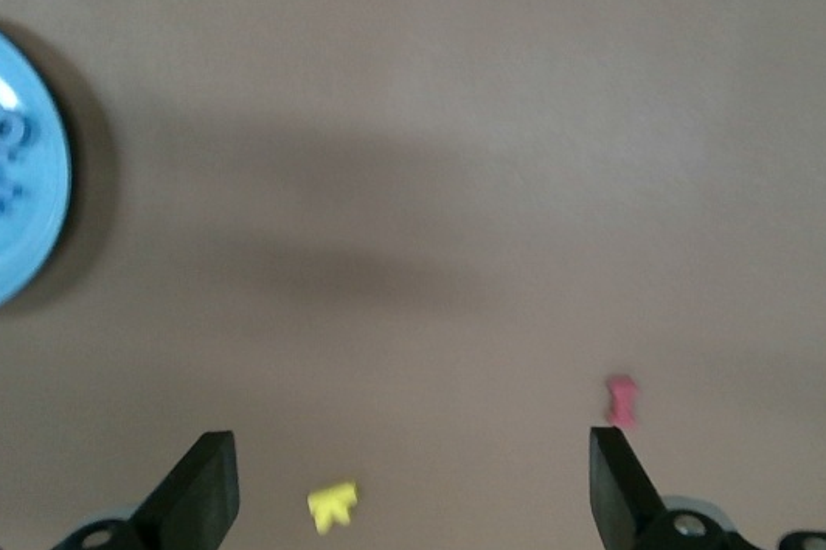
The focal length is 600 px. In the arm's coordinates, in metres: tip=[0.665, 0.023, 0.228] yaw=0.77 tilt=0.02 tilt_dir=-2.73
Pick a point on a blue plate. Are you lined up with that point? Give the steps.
Blue plate: pixel (10, 142)
Going straight down, the gripper lands at: (440, 271)
Gap right in the image ≈ -0.267 m
Gap up in the image ≈ 0.088 m
Image right, in the arm's axes = (cos(yaw), sin(yaw)) = (cos(0.77), sin(0.77)) = (0.718, 0.696)
Image up, in the arm's axes = (-sin(yaw), cos(yaw)) = (-0.696, 0.718)
Move = gap right · image right + gap up · image up = -0.267 · (0.718, 0.696) + 0.088 · (-0.696, 0.718) = (-0.253, -0.123) m
Goal = tip + move = (0.665, 0.023) + (-0.253, -0.123) = (0.412, -0.100) m
Distance to move = √((-0.253)² + (-0.123)²) = 0.281 m
Lined up (within 0.02 m)? 0.281 ≥ 0.02, so no
